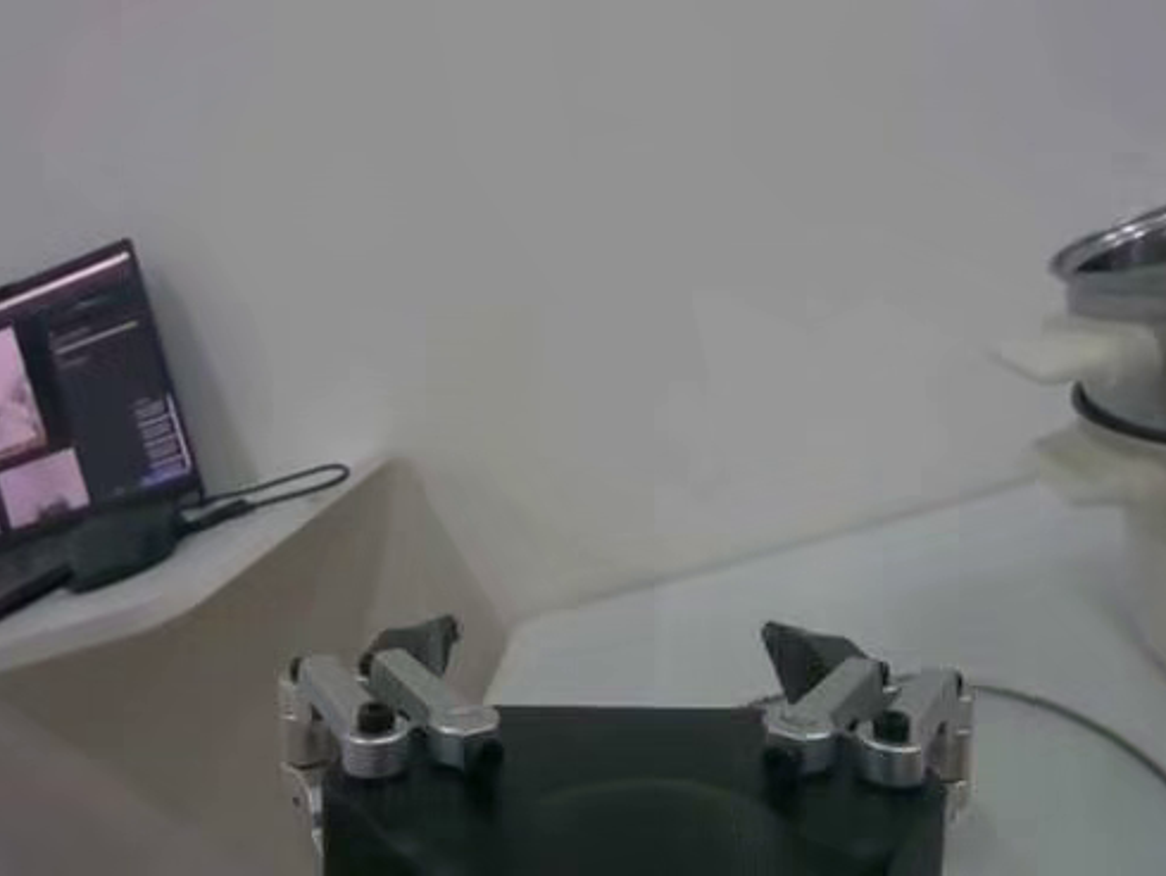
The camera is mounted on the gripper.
**How long is the handle at [1098, 474] please?
1) 0.071 m
2) 0.038 m
3) 0.252 m
4) 0.134 m**
1)

**Depth estimate for the handle at [1098, 474], please.
1) 0.173 m
2) 0.792 m
3) 1.697 m
4) 0.370 m**
4)

**The handle at [1098, 474] from the laptop at [15, 393], distance?
1) 0.131 m
2) 0.251 m
3) 0.483 m
4) 0.927 m**
4)

